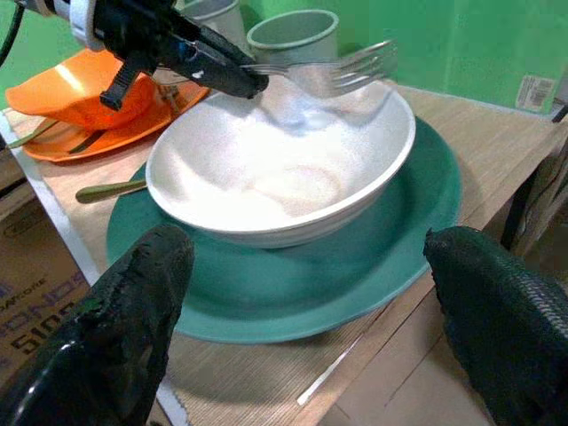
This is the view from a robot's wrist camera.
Does pixel column 263, row 214 lie farther from the camera than pixel column 222, row 307? Reply YES or NO.
YES
Pixel column 495, row 89 or pixel column 302, row 193, which one's closer?
pixel column 302, row 193
Which is further into the scene, pixel column 291, row 27 or pixel column 236, row 287?
pixel column 291, row 27
Tell me the distance between the camera and the thin fork at pixel column 341, row 70. I need it in inches.
9 in
Q: distance between the thin fork at pixel column 341, row 70 and pixel column 459, row 222 (inches)?
5 in
Tell me how far into the scene pixel column 459, row 222 sits, measured from the camera. I need it in inches.
9 in
How far is pixel column 495, row 89 from pixel column 263, row 214 (inches)?
9 in
